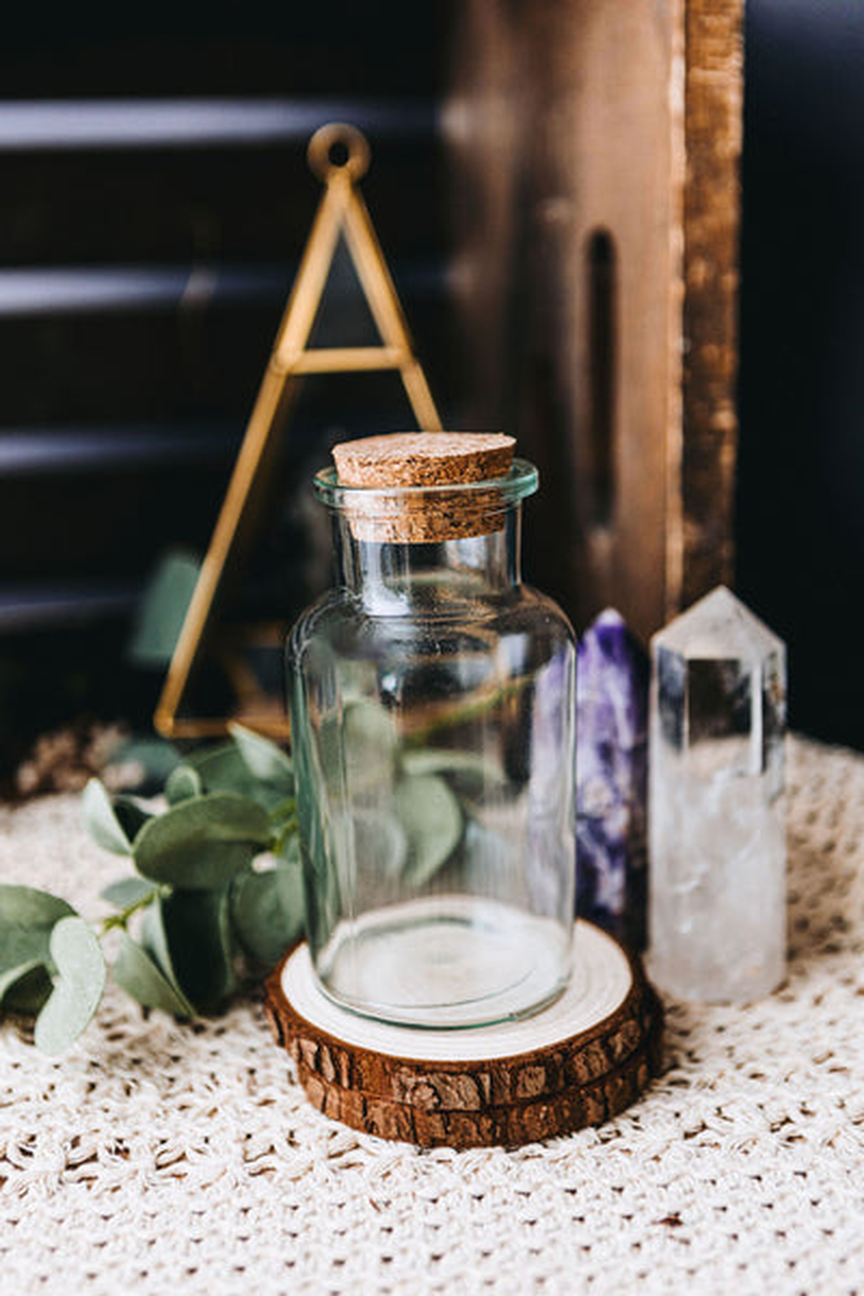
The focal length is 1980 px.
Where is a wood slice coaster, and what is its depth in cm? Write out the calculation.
Location: (478, 1059)
Opposite edges: (297, 1068), (659, 1046)
Apparent size = sqrt((659 - 297)^2 + (1068 - 1046)^2) = 363 px
Physical size ≈ 8.3 cm
Distance = focal length * physical size / apparent size = 1980 * 8.3 / 363 = 45.3 cm
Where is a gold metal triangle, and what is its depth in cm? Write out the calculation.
Location: (271, 422)
Opposite edges: (193, 737), (366, 141)
Apparent size = sqrt((366 - 193)^2 + (737 - 141)^2) = 621 px
Physical size ≈ 20.0 cm
Distance = focal length * physical size / apparent size = 1980 * 20.0 / 621 = 63.8 cm
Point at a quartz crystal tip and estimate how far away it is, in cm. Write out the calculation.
Location: (718, 804)
Opposite edges: (718, 588), (718, 999)
Apparent size = 999 - 588 = 411 px
Physical size ≈ 10.4 cm
Distance = focal length * physical size / apparent size = 1980 * 10.4 / 411 = 50.1 cm
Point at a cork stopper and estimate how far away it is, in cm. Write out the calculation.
Location: (417, 482)
Opposite edges: (340, 484), (508, 471)
Apparent size = sqrt((508 - 340)^2 + (484 - 471)^2) = 169 px
Physical size ≈ 3.9 cm
Distance = focal length * physical size / apparent size = 1980 * 3.9 / 169 = 45.7 cm
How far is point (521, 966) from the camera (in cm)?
49.1
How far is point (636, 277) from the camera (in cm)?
59.9
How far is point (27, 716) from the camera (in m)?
0.753
